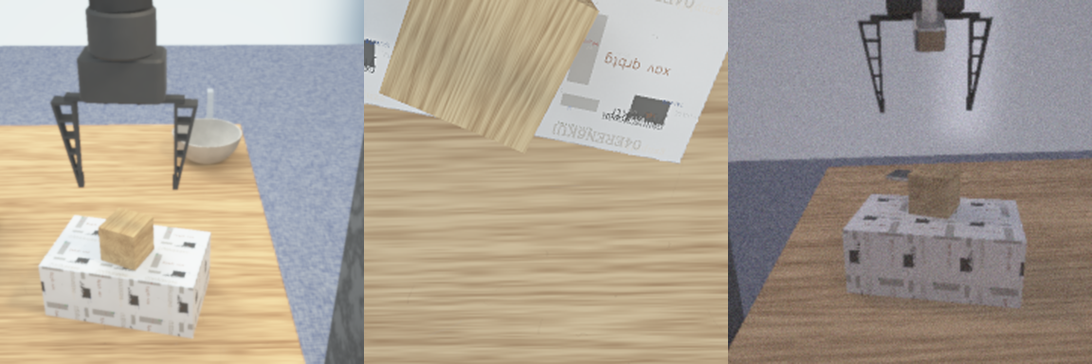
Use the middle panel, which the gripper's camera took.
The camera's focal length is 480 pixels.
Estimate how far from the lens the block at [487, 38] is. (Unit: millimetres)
140
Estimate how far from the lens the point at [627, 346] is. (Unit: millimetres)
408
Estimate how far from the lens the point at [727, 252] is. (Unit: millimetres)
360
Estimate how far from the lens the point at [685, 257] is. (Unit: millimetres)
361
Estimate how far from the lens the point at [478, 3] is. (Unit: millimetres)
135
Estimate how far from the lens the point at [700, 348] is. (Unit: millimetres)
412
